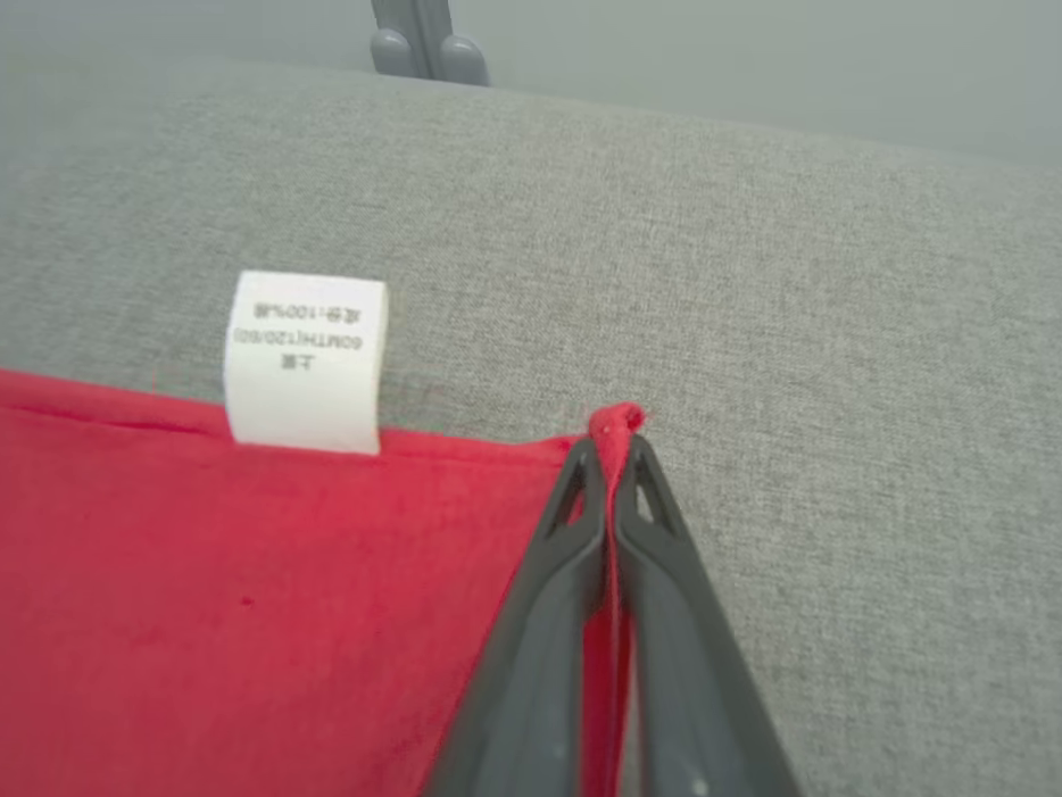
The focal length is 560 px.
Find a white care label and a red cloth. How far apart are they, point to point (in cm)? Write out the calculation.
White care label: at (308, 320), depth ≈ 10.0 cm
Red cloth: at (176, 609), depth ≈ 10.5 cm
Offset across the image ≈ 6.2 cm
Depth offset = 10.5 - 10.0 = 0.5 cm
Distance = √(offset across the image² + depth offset²) = √(6.2² + 0.5²) = 6.2 cm
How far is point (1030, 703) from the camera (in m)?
0.108
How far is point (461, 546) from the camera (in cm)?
11.4
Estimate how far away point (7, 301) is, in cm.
15.2
